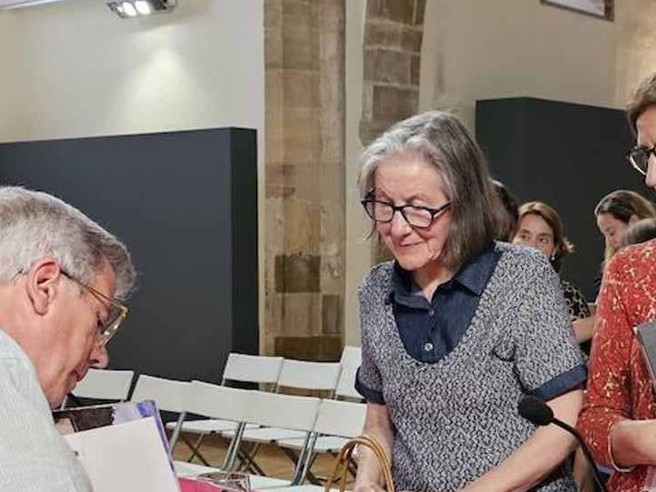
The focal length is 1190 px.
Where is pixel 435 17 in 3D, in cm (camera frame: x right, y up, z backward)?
(89, 188, -983)

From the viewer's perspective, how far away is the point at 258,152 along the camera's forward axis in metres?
9.20

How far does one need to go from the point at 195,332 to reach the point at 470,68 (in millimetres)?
3266

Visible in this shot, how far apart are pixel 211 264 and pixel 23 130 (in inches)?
124

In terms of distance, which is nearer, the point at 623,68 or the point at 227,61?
the point at 227,61

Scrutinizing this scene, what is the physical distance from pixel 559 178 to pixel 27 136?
498 centimetres

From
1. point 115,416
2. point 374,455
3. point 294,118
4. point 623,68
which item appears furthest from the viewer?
point 623,68

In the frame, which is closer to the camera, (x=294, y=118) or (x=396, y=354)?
(x=396, y=354)

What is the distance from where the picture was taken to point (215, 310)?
30.3 ft

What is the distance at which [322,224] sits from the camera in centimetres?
908

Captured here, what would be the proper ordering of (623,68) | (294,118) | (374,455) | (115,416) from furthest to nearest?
(623,68) → (294,118) → (374,455) → (115,416)

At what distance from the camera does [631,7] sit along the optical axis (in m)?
12.2

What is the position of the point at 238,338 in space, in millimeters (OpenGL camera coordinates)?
(-687, -715, -9123)

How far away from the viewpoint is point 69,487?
151 cm

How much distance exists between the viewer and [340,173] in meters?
9.14

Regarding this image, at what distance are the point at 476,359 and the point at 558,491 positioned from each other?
338mm

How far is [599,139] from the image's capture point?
10.6 meters

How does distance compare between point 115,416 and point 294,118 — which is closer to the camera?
point 115,416

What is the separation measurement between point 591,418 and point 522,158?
7.53 m

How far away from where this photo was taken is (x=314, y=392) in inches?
351

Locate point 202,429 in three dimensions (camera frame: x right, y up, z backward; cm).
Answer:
(-72, -105, -681)

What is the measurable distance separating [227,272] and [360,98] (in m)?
1.69

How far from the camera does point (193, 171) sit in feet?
30.6
